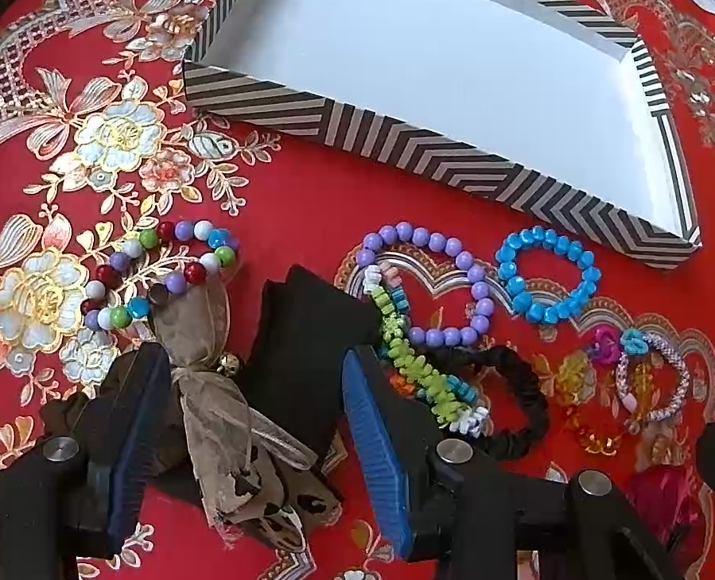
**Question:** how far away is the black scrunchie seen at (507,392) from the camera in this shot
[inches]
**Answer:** 9.2

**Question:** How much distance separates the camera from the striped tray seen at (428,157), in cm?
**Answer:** 24.9

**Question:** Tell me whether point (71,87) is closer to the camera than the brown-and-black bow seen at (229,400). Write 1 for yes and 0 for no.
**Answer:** 0

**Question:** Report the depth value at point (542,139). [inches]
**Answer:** 12.0

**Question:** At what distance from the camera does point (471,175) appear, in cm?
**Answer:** 25.4

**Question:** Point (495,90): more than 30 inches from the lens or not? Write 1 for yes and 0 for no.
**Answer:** 0

